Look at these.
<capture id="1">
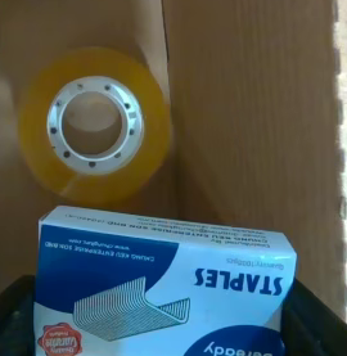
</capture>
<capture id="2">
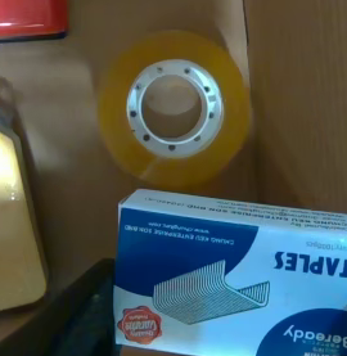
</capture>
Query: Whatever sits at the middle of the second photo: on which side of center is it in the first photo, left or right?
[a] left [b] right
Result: [a]
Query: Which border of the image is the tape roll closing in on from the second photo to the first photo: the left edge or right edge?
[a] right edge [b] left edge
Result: [b]
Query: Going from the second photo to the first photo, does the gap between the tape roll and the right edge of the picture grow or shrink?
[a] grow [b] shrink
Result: [a]
